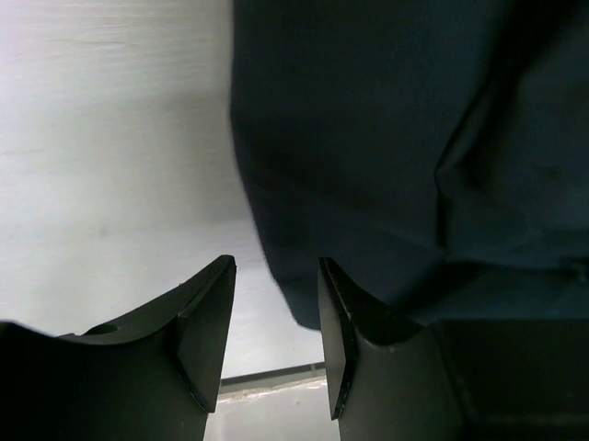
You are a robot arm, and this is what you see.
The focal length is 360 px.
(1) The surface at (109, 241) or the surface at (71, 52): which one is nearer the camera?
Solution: The surface at (71, 52)
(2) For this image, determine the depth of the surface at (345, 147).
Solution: 14.8cm
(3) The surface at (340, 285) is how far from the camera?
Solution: 10.8cm
